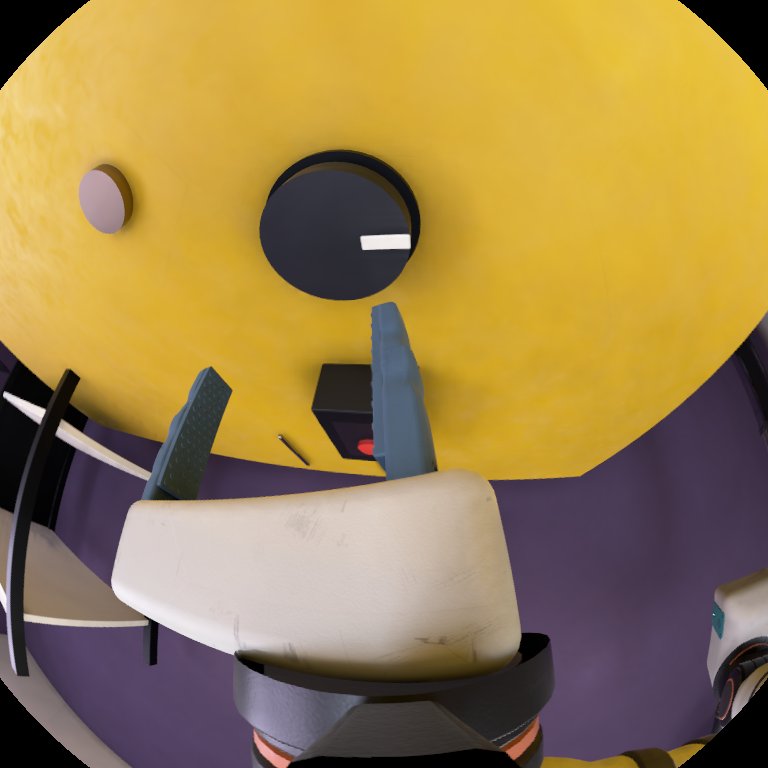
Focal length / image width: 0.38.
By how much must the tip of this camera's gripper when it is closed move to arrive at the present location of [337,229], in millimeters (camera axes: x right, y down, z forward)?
(-20, -48, -6)

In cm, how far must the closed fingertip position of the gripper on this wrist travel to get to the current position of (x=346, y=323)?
9.1

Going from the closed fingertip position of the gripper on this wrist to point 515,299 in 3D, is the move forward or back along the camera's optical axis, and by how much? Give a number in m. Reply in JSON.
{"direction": "forward", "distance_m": 0.046}

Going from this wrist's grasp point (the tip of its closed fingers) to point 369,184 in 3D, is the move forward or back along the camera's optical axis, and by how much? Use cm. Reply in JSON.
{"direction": "back", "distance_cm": 2.7}

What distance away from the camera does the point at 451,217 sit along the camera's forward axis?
0.454 feet

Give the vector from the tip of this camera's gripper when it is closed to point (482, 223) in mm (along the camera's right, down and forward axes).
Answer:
(57, -62, 4)

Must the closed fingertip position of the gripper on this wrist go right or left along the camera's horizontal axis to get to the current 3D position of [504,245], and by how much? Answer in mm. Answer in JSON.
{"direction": "right", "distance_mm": 73}

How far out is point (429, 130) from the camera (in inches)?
3.88

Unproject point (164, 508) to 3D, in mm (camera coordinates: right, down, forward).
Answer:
(-71, 40, 69)

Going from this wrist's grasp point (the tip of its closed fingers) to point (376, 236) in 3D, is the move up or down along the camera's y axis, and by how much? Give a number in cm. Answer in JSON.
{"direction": "up", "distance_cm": 4.3}

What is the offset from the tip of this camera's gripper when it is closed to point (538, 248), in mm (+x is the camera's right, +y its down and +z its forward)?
(95, -54, 10)

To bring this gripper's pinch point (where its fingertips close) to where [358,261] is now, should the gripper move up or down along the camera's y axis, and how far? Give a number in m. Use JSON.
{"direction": "up", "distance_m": 0.037}

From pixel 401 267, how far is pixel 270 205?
0.246 ft

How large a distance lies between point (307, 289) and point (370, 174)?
0.077 metres

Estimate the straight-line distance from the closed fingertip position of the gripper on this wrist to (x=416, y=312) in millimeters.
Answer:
78

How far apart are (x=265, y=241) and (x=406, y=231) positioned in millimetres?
75

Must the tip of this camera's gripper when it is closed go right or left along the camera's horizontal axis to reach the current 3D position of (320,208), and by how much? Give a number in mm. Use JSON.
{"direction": "left", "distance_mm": 27}

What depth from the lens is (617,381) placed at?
0.784ft

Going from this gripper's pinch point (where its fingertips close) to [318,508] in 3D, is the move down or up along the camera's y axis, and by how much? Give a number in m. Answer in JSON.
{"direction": "down", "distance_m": 0.053}

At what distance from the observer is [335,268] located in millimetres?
149
